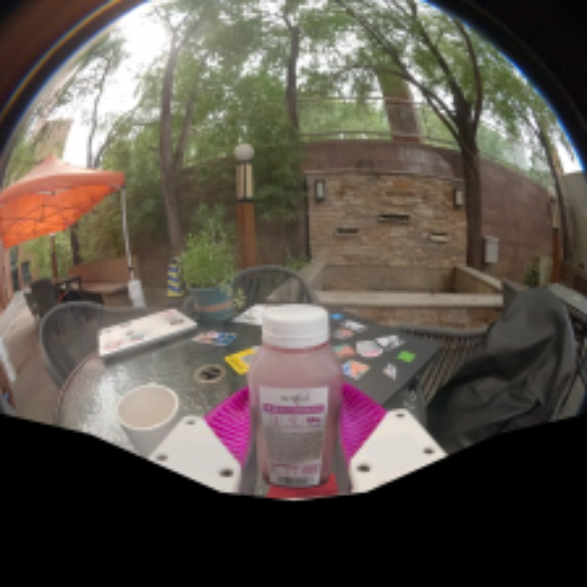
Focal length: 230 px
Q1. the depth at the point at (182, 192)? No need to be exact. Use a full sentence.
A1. The point at (182, 192) has a depth from the camera of 3.0m.

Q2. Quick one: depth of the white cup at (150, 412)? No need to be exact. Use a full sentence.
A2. The image puts the white cup at (150, 412) at a depth of 0.2m.

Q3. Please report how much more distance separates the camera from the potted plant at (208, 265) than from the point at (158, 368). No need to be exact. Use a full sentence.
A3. Along the optical axis, the potted plant at (208, 265) is offset behind the point at (158, 368) by 0.3m.

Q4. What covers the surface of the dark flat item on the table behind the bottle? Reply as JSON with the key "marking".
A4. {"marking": "colorful stickers"}

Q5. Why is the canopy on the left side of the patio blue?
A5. The canopy on the left is actually orange, not blue.

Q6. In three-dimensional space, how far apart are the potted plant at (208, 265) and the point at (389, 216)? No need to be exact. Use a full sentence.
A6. The actual distance between the potted plant at (208, 265) and the point at (389, 216) is close to 3.1m.

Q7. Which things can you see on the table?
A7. The table holds a bottle of pinkish drink, a cup, a potted plant, and a pale and a dark flat item with stickers on them.

